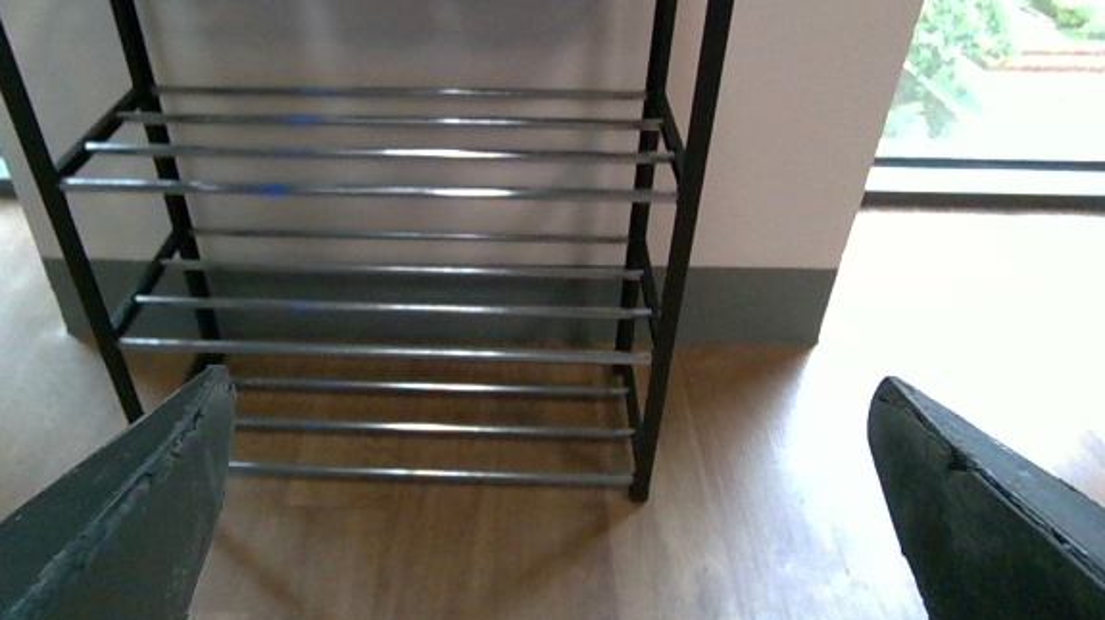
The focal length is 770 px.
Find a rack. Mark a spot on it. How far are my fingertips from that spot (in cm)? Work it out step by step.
Where the fingertips would meet: at (550, 396), depth ≈ 10.0 cm
Rack: at (552, 398), depth ≈ 90.2 cm
Forward = object depth − fingertip depth = 90.2 − 10.0 = 80.2 cm
Right of the fingertips ≈ 6.5 cm
Down from the fingertips ≈ 18.3 cm
Total distance = √(forward² + right² + down²) = √(80.2² + 6.5² + 18.3²) = 82.5 cm
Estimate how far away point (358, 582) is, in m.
0.713
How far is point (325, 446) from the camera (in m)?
0.837
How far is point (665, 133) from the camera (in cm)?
66.2
